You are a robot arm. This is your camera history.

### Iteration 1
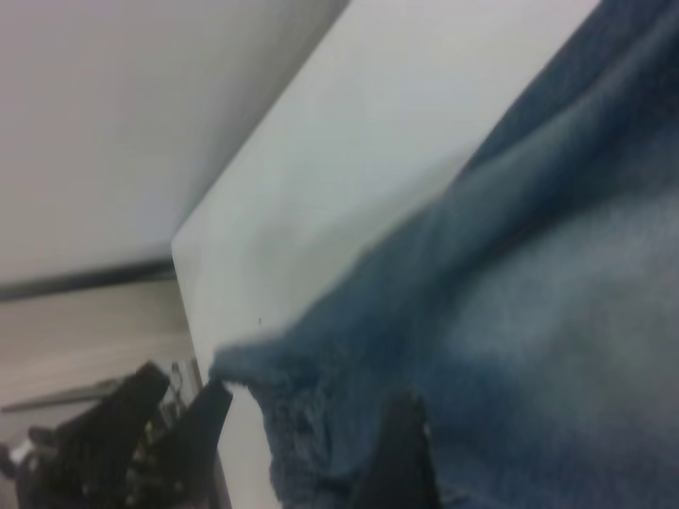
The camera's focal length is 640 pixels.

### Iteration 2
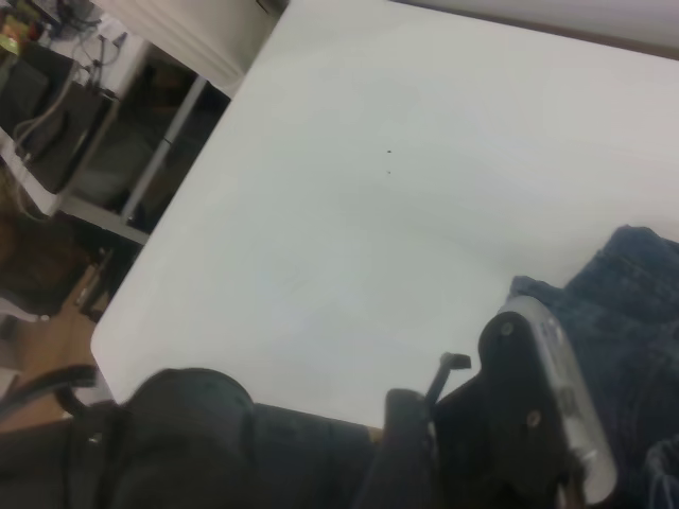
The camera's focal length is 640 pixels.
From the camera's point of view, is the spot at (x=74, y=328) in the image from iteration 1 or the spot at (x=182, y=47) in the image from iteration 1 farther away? That would be the spot at (x=74, y=328) in the image from iteration 1.
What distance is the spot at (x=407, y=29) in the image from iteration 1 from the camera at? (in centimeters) Roughly 33.3 cm.
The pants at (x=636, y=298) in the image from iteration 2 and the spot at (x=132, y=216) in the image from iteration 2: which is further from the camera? The more distant is the spot at (x=132, y=216) in the image from iteration 2.
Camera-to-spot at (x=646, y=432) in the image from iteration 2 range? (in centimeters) Close to 40.5 cm.
